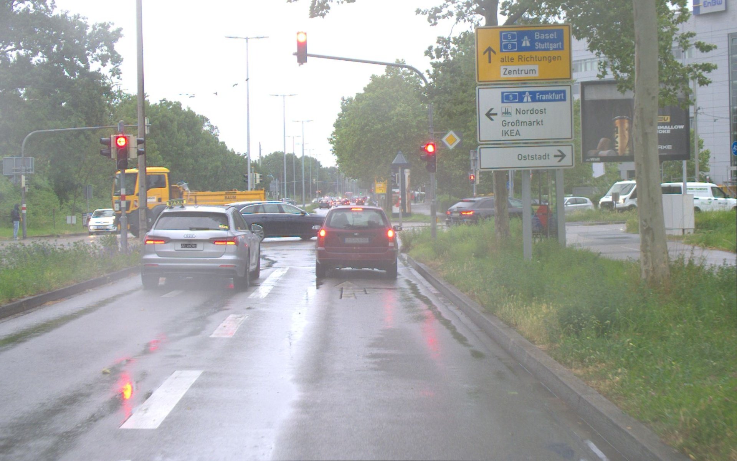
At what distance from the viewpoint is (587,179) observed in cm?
2669

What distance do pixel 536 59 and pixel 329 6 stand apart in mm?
4926

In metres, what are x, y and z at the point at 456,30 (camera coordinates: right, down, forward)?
(1.85, -3.95, 26.76)

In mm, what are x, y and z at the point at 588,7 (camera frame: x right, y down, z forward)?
(4462, -4358, 26431)

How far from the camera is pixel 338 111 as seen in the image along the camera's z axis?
26.9 m

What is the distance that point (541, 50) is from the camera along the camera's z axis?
26.7 m

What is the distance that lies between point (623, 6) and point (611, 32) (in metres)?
0.56

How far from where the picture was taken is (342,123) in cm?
2705

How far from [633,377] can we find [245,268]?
13.0 m

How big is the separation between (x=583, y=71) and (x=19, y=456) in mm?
20490

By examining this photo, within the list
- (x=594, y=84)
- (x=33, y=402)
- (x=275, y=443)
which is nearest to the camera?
(x=275, y=443)

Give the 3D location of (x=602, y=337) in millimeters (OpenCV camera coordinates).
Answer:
(2148, 1008, 11956)

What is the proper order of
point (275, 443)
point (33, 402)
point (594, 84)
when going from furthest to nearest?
1. point (594, 84)
2. point (33, 402)
3. point (275, 443)

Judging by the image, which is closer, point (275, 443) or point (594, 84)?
point (275, 443)

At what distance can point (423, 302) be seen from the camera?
26.9 m

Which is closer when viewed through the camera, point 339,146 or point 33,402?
point 33,402

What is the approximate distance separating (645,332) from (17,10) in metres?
73.1

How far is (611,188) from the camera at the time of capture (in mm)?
26628

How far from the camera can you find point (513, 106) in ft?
87.9

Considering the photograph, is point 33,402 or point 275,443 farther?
point 33,402

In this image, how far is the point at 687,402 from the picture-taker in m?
7.93

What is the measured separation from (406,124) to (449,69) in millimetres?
1415

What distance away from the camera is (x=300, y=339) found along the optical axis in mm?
26960
